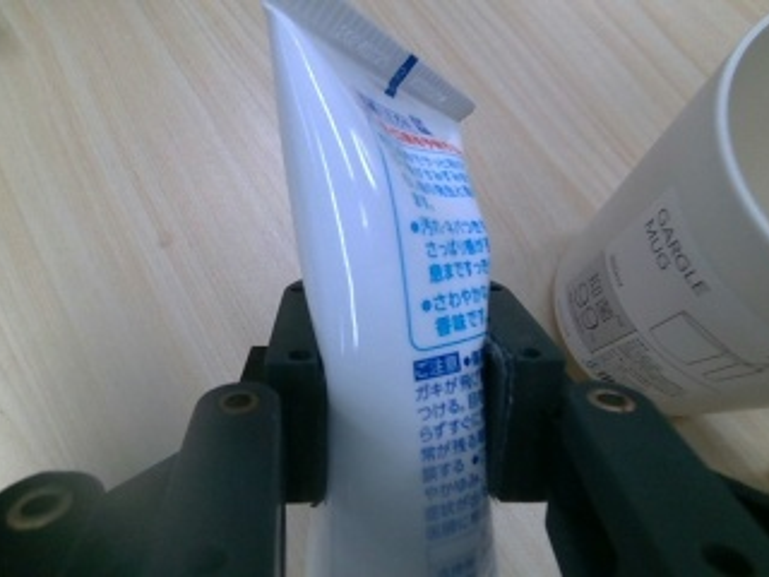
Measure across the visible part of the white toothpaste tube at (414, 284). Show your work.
Actual size ≈ 3.1 cm
Endpoints: (305, 294), (489, 278)
Size in the image = √((489 − 305)² + (294 − 278)²) = 185 px
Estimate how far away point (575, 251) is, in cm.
16.0
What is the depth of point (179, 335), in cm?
18.2
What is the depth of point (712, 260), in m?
0.10
